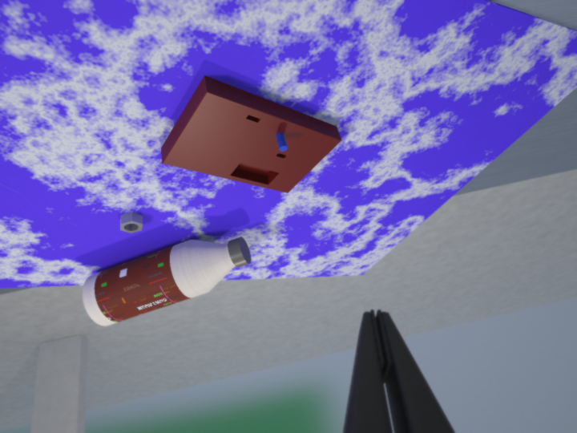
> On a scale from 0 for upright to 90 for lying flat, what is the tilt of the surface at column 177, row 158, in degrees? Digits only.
90
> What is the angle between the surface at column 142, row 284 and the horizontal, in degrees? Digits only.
64
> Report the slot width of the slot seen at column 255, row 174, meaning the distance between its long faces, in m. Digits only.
0.018
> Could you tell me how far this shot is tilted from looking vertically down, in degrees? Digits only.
60
